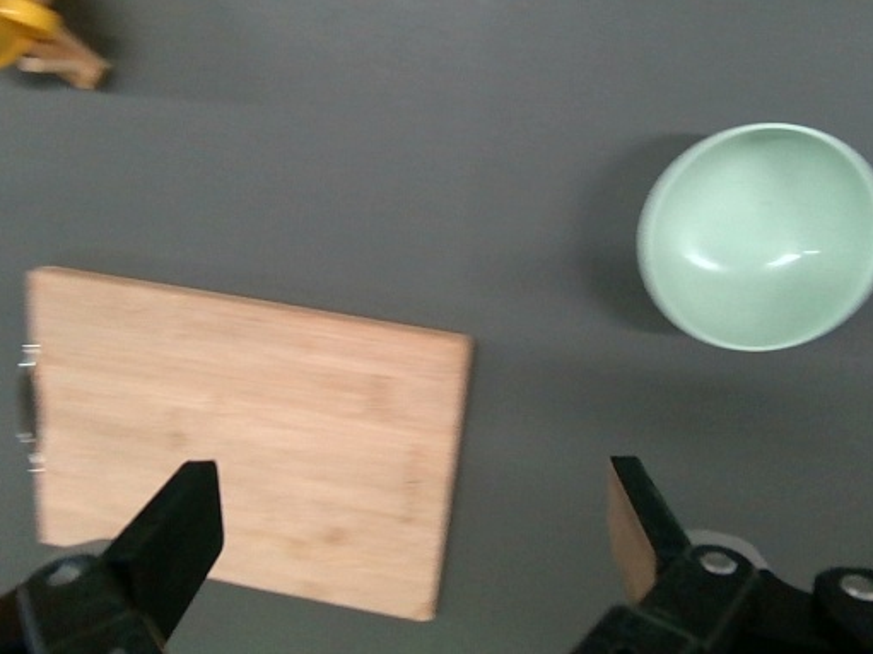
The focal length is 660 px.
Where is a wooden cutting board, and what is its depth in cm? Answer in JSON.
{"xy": [325, 414], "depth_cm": 48.4}
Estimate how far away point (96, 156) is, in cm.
47.6
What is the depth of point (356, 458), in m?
0.490
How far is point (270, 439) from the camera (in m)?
0.496
